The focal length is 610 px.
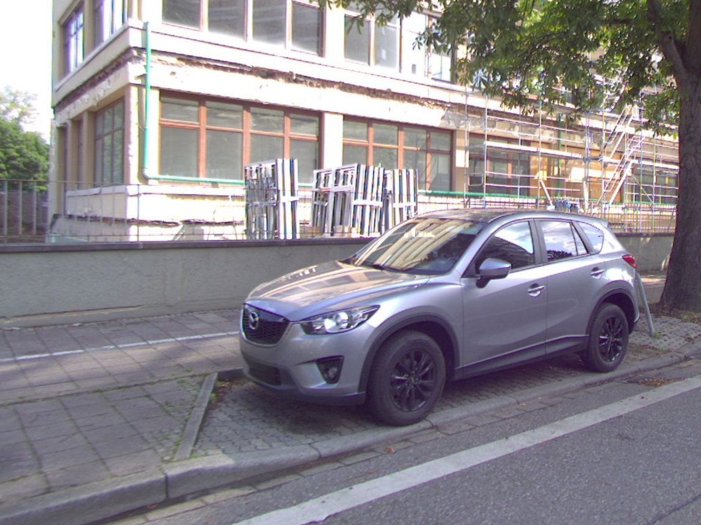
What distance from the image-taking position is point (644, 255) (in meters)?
14.9

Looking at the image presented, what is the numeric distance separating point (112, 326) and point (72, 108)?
1595 centimetres

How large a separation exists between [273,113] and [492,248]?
1524 centimetres

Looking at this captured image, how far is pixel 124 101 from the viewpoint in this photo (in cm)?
1691

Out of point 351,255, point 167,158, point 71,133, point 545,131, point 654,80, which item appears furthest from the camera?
point 545,131

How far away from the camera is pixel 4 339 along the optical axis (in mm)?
7293

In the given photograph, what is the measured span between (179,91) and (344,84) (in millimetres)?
5393

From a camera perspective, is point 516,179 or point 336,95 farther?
point 516,179

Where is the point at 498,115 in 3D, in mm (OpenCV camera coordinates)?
(6047, -5799, 24352)

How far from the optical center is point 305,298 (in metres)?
4.64

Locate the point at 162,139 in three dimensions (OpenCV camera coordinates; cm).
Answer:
(-684, -441, 2352)

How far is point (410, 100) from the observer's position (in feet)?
72.2

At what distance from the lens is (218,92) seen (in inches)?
712

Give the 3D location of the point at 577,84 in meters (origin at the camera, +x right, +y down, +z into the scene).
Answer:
(4.73, -3.59, 12.14)

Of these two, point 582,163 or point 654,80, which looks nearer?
point 654,80

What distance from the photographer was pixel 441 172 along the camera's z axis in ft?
79.2

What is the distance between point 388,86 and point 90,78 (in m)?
9.53

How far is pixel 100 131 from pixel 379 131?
932 centimetres

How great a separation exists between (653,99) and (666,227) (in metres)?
21.8

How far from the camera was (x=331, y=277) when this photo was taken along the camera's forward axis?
5.10 metres

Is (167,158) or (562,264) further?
(167,158)

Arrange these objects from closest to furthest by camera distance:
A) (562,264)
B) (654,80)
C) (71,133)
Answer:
(562,264), (654,80), (71,133)

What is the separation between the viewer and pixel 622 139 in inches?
1148
